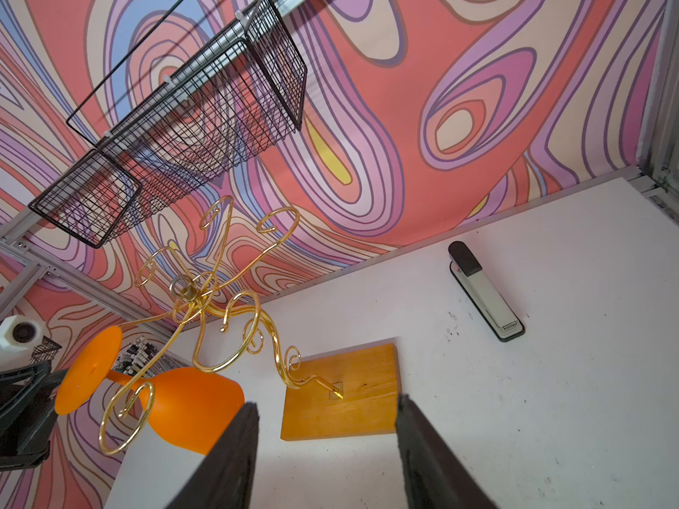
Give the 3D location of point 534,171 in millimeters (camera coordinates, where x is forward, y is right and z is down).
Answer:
(519, 338, -136)

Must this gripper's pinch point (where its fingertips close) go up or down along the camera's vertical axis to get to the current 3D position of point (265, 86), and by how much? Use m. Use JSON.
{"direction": "up", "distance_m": 0.279}

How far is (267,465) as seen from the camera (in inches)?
18.91

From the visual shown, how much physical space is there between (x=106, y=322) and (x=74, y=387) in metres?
0.68

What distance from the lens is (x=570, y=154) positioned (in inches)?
19.58

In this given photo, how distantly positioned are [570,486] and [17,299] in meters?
1.03

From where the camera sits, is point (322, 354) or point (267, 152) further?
point (322, 354)

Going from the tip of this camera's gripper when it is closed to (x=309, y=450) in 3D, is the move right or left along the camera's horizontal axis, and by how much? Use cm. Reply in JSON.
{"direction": "left", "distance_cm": 4.3}

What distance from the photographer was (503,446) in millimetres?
358

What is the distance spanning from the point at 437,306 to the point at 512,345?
121mm

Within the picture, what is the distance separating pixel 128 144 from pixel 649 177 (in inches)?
33.24

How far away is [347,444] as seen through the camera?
440mm

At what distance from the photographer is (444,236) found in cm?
58.9

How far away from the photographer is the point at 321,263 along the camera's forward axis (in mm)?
692

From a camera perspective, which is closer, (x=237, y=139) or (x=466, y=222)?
(x=237, y=139)

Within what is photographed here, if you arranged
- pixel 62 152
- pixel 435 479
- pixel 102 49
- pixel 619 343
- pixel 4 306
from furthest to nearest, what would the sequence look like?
pixel 4 306, pixel 62 152, pixel 102 49, pixel 619 343, pixel 435 479

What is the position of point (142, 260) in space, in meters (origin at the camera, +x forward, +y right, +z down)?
(0.697, -0.504, 0.014)

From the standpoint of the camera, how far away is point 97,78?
420 mm

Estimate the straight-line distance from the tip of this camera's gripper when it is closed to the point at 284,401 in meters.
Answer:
0.47

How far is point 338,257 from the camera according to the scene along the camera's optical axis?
26.62 inches

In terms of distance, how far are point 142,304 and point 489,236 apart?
3.037 ft

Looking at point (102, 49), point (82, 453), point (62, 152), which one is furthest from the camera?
point (82, 453)

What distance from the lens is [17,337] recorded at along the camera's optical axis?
0.949ft

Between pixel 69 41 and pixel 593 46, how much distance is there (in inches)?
28.50

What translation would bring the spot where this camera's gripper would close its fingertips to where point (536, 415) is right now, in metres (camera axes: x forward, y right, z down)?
(0.267, 0.244, 0.132)

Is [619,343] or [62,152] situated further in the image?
[62,152]

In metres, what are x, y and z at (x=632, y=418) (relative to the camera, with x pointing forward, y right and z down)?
(0.325, 0.311, 0.163)
